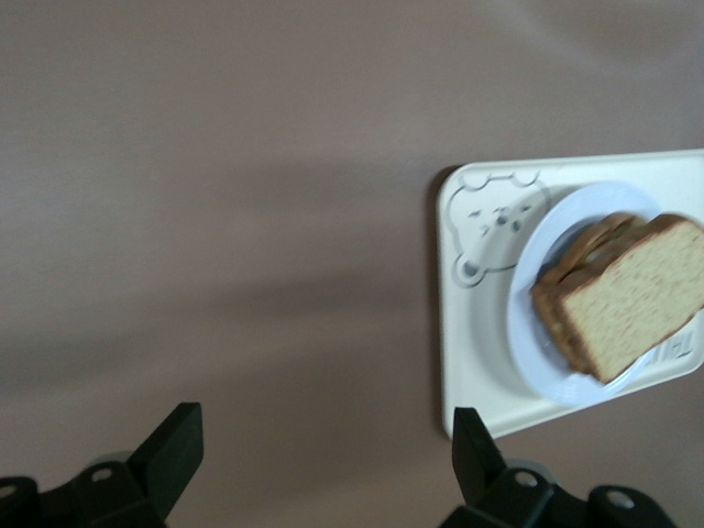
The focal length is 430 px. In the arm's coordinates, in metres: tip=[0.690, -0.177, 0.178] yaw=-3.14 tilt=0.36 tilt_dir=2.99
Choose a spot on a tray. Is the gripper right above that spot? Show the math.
Tray: pixel (492, 204)
Where the gripper would land: (262, 320)
Gap right in the picture ≈ 0.210 m
Gap up in the picture ≈ 0.087 m
Picture right, in the arm's axes = (cos(yaw), sin(yaw)) = (cos(-3.14), sin(-3.14)) = (-1.000, -0.002)
Picture up, in the arm's axes = (-sin(yaw), cos(yaw)) = (0.002, -1.000)
Move = gap right × picture right + gap up × picture up = 0.210 × (-1.000, -0.002) + 0.087 × (0.002, -1.000) = (-0.210, -0.087) m
Target = tip + move = (0.690, -0.177) + (-0.210, -0.087) = (0.480, -0.264) m
Distance to move = √((-0.210)² + (-0.087)²) = 0.227 m
Lined up (within 0.02 m)? 0.227 ≥ 0.02, so no
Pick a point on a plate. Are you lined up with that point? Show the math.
Plate: pixel (539, 360)
Where the gripper would land: (262, 320)
Gap right in the picture ≈ 0.249 m
Gap up in the picture ≈ -0.059 m
Picture right, in the arm's axes = (cos(yaw), sin(yaw)) = (cos(-3.14), sin(-3.14)) = (-1.000, -0.002)
Picture up, in the arm's axes = (-sin(yaw), cos(yaw)) = (0.002, -1.000)
Move = gap right × picture right + gap up × picture up = 0.249 × (-1.000, -0.002) + (-0.059) × (0.002, -1.000) = (-0.249, 0.059) m
Target = tip + move = (0.690, -0.177) + (-0.249, 0.059) = (0.441, -0.118) m
Distance to move = √((-0.249)² + 0.059²) = 0.256 m
Lined up (within 0.02 m)? 0.256 ≥ 0.02, so no
